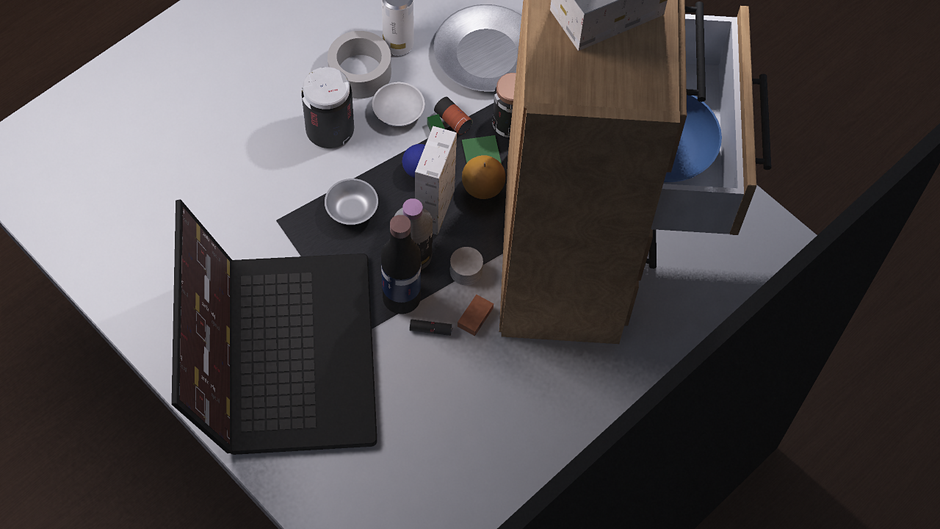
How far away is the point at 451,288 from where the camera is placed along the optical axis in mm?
2380

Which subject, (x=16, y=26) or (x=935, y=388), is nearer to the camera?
(x=935, y=388)

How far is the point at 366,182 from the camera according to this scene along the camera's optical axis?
243.6cm

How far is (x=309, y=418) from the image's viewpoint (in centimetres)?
225.1

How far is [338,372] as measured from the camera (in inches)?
90.12

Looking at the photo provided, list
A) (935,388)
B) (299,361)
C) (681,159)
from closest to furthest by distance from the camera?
(681,159) < (299,361) < (935,388)

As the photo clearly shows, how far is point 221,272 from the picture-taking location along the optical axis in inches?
91.23

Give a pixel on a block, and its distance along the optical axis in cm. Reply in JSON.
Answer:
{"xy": [475, 314], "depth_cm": 234.1}

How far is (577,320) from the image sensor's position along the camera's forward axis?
7.469ft

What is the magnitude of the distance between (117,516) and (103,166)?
0.83 metres

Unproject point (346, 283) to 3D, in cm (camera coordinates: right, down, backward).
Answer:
(-19.4, 2.9, -236.3)

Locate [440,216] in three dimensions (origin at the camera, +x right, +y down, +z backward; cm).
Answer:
(-4.6, -7.7, -239.8)

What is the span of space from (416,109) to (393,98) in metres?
0.05

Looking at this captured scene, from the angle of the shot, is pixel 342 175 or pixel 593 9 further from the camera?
pixel 342 175

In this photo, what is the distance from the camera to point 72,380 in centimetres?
309.5

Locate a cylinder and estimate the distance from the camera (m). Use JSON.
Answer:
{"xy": [466, 266], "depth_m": 2.360}

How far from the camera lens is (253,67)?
257.0 centimetres

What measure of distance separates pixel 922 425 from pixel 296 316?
145.4 centimetres

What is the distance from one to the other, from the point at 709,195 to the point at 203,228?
77.8 cm
